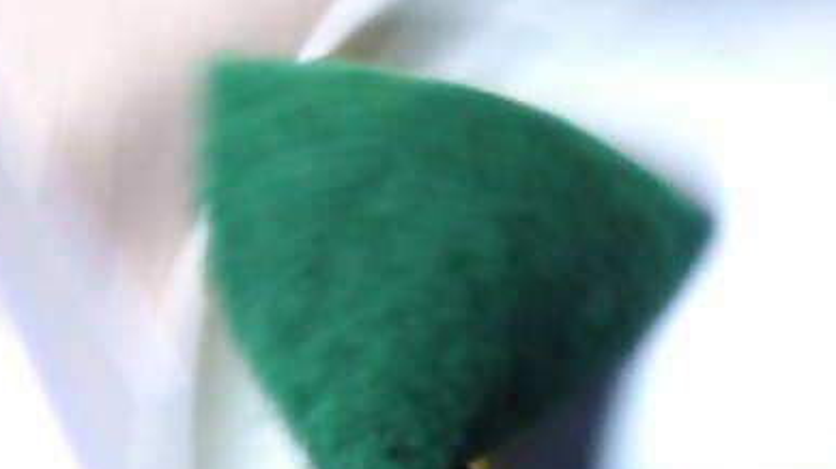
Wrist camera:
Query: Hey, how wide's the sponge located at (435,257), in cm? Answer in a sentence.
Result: Measured across, the sponge located at (435,257) comes to 7.4 centimeters.
